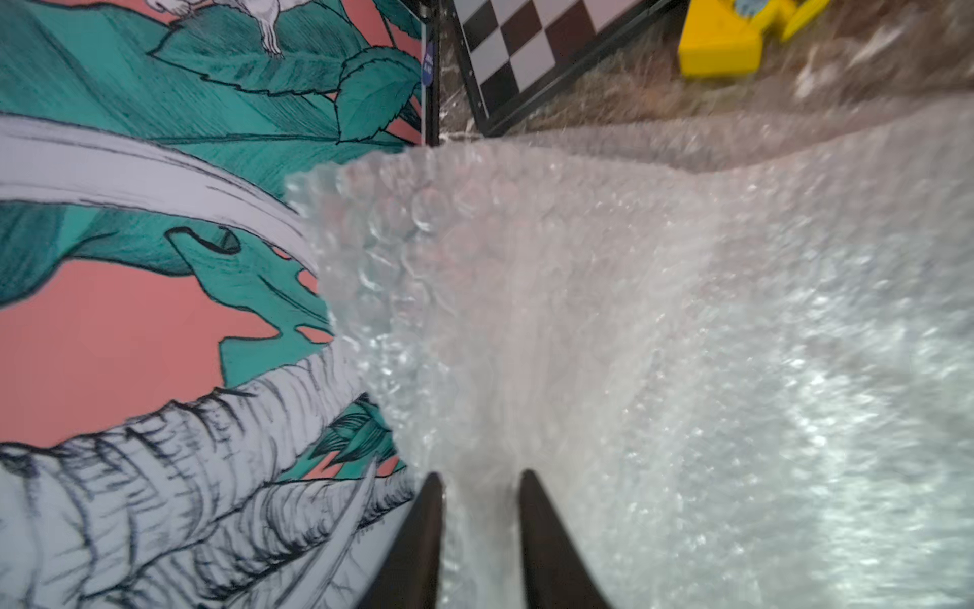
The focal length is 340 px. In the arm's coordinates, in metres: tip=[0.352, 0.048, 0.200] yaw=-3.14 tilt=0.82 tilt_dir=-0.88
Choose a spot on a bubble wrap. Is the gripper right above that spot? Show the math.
Bubble wrap: pixel (752, 496)
Spot straight below the gripper: (619, 400)
Gap right in the image ≈ 0.069 m
Gap up in the image ≈ -0.044 m
Image right, in the arm's axes = (cos(yaw), sin(yaw)) = (cos(-3.14), sin(-3.14)) = (-1.000, -0.002)
Image up, in the arm's axes = (-sin(yaw), cos(yaw)) = (0.002, -1.000)
Move = gap right · image right + gap up · image up = 0.069 · (-1.000, -0.002) + (-0.044) · (0.002, -1.000) = (-0.069, 0.044) m
Goal = tip + move = (0.352, 0.048) + (-0.069, 0.044) = (0.283, 0.092) m
Length of the move = √((-0.069)² + 0.044²) = 0.082 m
Lined up (within 0.02 m)? 0.082 ≥ 0.02, so no
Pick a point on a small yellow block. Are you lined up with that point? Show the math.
Small yellow block: pixel (718, 41)
Spot straight below the gripper: (619, 400)
Gap right in the image ≈ 0.072 m
Gap up in the image ≈ 0.204 m
Image right, in the arm's axes = (cos(yaw), sin(yaw)) = (cos(-3.14), sin(-3.14)) = (-1.000, -0.002)
Image up, in the arm's axes = (-sin(yaw), cos(yaw)) = (0.002, -1.000)
Move = gap right · image right + gap up · image up = 0.072 · (-1.000, -0.002) + 0.204 · (0.002, -1.000) = (-0.072, -0.204) m
Goal = tip + move = (0.352, 0.048) + (-0.072, -0.204) = (0.280, -0.156) m
Length of the move = √((-0.072)² + (-0.204)²) = 0.216 m
Lined up (within 0.02 m)? 0.216 ≥ 0.02, so no
